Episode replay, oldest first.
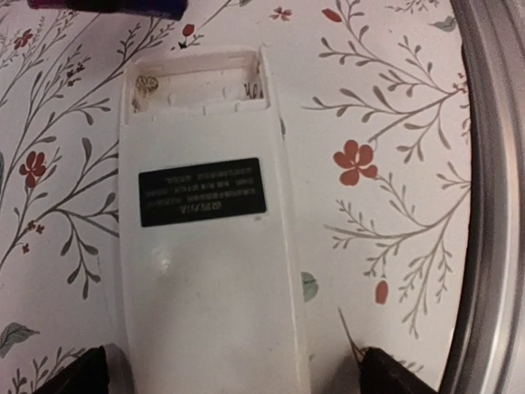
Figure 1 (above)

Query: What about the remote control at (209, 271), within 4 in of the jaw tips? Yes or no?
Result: yes
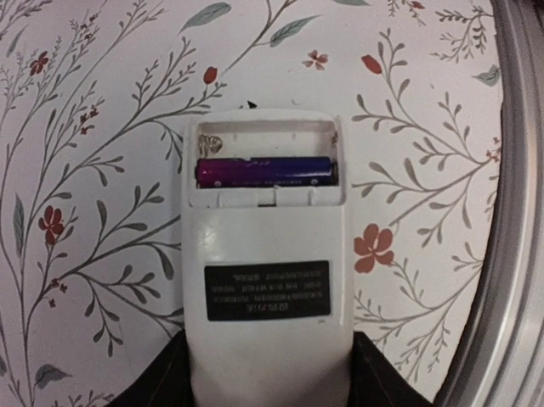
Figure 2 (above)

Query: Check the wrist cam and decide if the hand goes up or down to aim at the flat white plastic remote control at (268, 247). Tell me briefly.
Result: Up from the camera's view.
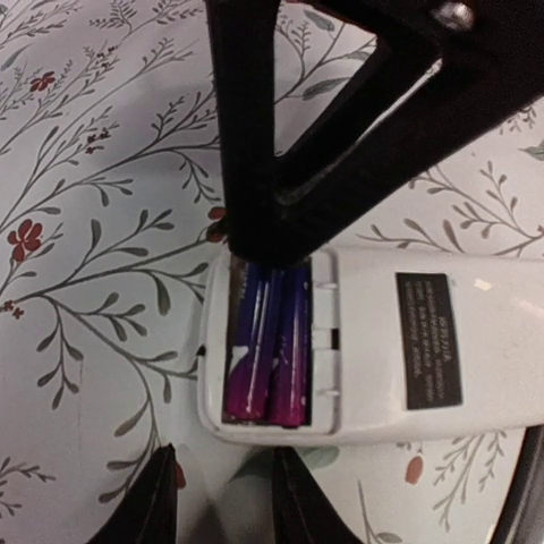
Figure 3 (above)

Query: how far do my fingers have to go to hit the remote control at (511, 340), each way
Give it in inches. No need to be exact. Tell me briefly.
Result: 3 in to the right, 1 in up and 0 in forward.
